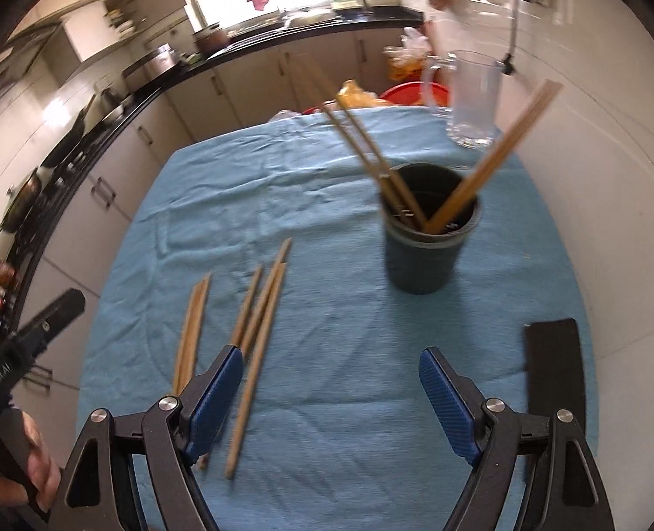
Operator: What is the depth value of point (406,469)? Tell me briefly.
Robot: Approximately 0.169m.
Operator: For point (275,498) and point (488,309), which is farther from the camera? Tell me briefly.
Robot: point (488,309)
Operator: Say which is more distant from the camera: point (273,87) or point (364,304). Tell me briefly.
Robot: Point (273,87).
Operator: Work out which of point (432,341) and point (332,85) is closer to the camera. Tell me briefly.
Robot: That would be point (432,341).
Operator: Please determine how far apart point (364,304) and point (273,87) are. Tell me briefly.
Robot: About 1.384m apart.
